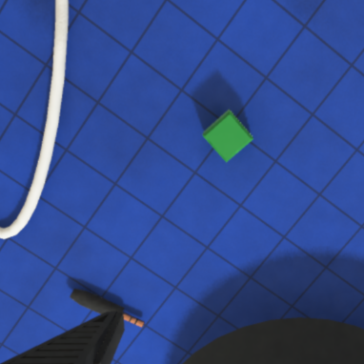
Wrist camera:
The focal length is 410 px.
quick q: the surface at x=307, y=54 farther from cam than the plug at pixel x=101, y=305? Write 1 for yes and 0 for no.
0
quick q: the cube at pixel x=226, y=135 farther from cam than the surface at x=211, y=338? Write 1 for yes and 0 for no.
0
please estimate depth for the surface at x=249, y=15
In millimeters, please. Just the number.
198
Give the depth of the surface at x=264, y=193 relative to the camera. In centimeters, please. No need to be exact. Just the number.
22
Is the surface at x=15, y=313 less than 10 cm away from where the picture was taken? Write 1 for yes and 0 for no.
0
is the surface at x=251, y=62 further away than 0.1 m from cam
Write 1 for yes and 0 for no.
1
